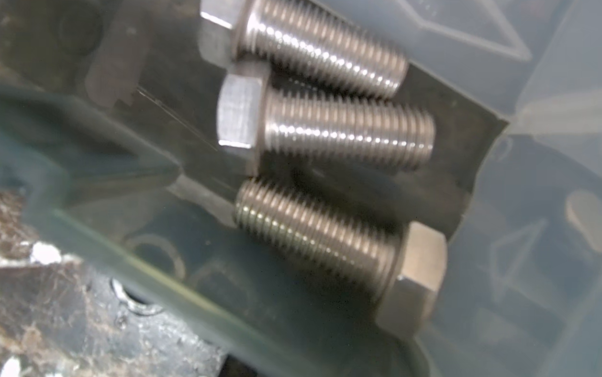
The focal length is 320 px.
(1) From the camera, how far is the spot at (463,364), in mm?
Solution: 64 millimeters
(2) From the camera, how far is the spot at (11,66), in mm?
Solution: 92 millimeters
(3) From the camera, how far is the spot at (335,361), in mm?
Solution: 64 millimeters
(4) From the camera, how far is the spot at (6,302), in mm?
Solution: 103 millimeters
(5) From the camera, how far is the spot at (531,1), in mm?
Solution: 87 millimeters
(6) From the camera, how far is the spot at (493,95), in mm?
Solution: 89 millimeters
